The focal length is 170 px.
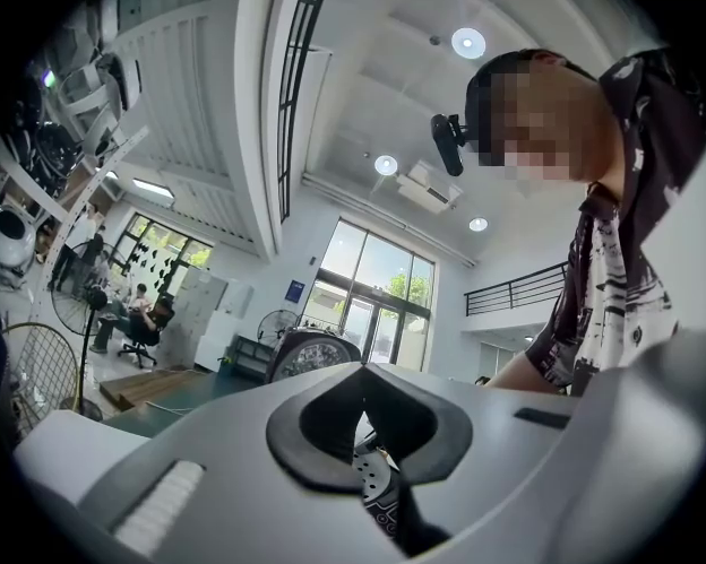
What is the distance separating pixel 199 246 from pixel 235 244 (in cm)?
109.6

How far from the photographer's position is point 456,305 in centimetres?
508.5

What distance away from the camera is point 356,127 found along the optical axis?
3.33m

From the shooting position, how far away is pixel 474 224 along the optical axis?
3915 millimetres

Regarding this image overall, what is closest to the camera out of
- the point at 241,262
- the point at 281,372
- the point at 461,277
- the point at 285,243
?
the point at 281,372

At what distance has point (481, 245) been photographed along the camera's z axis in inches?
203.72

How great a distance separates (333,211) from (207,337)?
4229 millimetres

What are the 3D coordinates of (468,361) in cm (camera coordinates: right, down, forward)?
(375.2, 260.8, 464.4)

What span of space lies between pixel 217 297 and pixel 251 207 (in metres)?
2.00

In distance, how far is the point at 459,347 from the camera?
4.68m

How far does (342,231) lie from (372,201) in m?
1.25

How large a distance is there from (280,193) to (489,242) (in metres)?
6.49

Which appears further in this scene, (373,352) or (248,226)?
(373,352)

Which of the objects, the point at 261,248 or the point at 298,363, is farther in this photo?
the point at 261,248

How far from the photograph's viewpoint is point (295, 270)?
3.86 metres

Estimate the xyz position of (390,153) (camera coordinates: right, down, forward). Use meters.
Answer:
(0.959, -3.341, 3.736)

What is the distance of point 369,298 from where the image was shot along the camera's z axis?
14.872 ft

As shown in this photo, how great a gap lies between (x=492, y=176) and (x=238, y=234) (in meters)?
6.50

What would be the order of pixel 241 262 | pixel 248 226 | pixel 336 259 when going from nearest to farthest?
pixel 248 226
pixel 241 262
pixel 336 259

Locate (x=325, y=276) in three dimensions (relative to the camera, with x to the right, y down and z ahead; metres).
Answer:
(-0.697, -0.142, 4.270)

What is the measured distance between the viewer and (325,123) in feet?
9.78

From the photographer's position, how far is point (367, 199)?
184.00 inches

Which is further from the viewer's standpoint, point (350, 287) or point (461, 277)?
point (461, 277)
